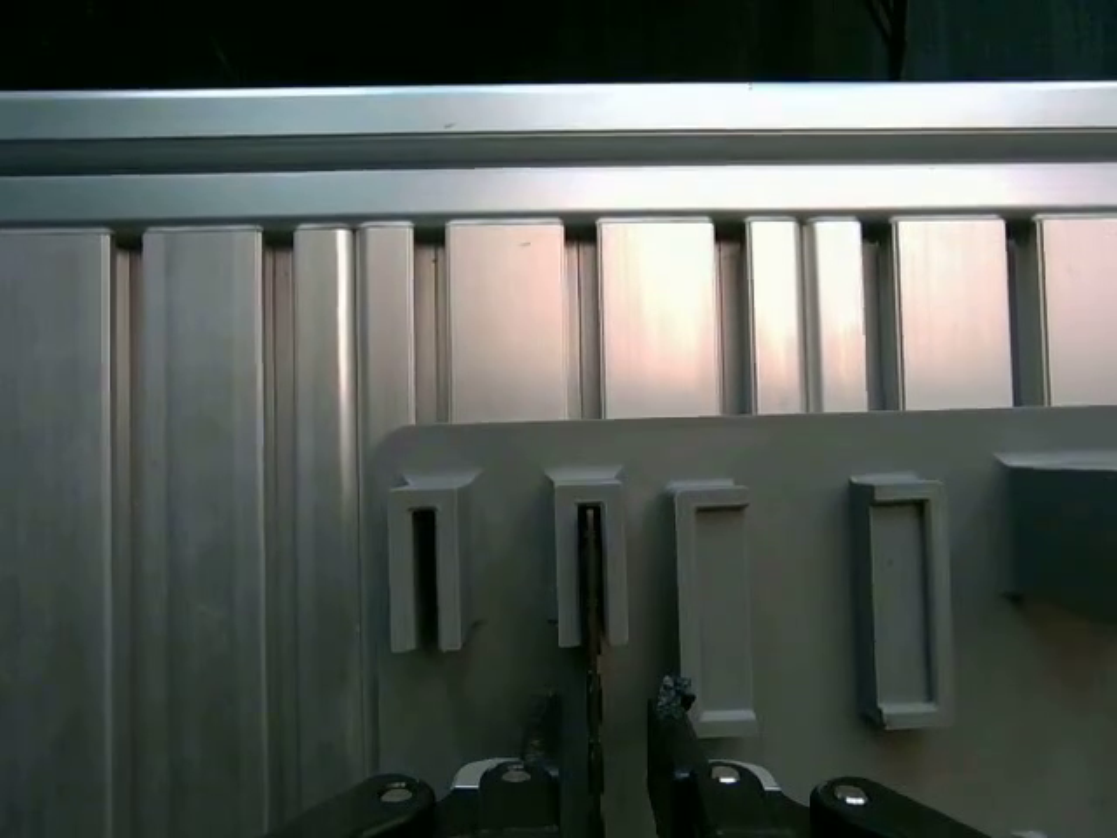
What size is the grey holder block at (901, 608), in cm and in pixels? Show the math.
True span ≈ 6.0 cm
Endpoints: (897, 473), (906, 728)
Apparent span = √((906 - 897)² + (728 - 473)²) = 255 px
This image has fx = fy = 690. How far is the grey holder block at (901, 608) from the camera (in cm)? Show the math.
Distance from the camera = focal length · true span / apparent span = 690 · 6.0 / 255 = 16.2 cm
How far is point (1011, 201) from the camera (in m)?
0.184
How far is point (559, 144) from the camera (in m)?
0.181
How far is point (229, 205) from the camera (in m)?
0.178
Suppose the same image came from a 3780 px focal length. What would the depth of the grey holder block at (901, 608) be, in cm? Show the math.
Distance from the camera = focal length · true span / apparent span = 3780 · 6.0 / 255 = 88.9 cm
